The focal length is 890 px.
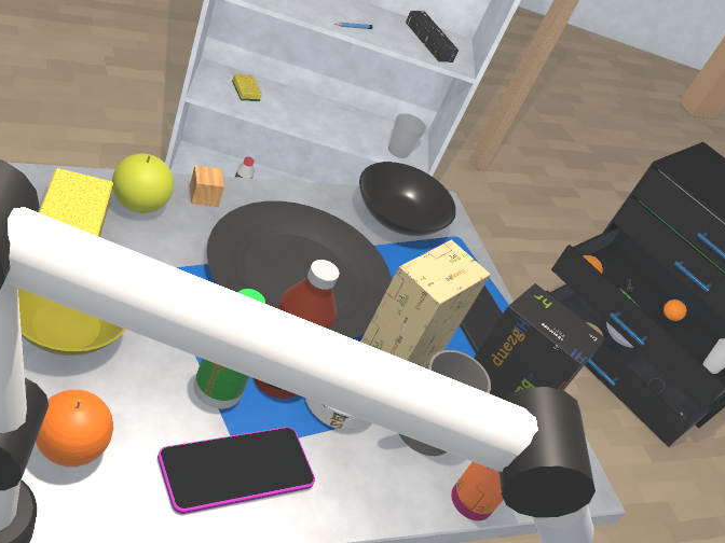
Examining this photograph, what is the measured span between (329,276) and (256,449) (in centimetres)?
20.2

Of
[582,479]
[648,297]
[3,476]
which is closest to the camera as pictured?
[582,479]

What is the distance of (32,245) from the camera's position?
0.529 metres

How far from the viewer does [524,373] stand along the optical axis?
1.017 metres

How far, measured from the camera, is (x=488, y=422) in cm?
60.7

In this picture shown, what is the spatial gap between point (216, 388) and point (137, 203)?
0.292 meters

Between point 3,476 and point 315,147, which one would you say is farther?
point 315,147

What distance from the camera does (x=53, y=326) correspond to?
0.959 meters

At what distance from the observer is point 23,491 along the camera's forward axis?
783 mm

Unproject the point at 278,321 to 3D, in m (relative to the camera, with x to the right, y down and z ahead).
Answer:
(-0.054, 0.033, 0.575)

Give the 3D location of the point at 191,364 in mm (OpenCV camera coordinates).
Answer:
(-193, 105, 992)

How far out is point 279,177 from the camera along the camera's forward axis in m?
2.781

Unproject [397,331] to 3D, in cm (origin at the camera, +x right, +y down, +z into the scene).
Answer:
(4.0, 6.8, 100.5)

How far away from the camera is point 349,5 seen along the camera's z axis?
2.339 m

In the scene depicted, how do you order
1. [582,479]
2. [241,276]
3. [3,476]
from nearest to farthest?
[582,479] < [3,476] < [241,276]

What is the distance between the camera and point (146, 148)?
8.802 feet

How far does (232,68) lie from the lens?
2.536m

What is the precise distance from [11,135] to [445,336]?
1.895 metres

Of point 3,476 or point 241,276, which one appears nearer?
point 3,476

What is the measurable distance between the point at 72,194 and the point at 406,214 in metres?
0.488

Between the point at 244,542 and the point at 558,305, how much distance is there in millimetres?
439

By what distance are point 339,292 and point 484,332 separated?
20.3cm

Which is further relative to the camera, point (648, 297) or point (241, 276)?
point (648, 297)
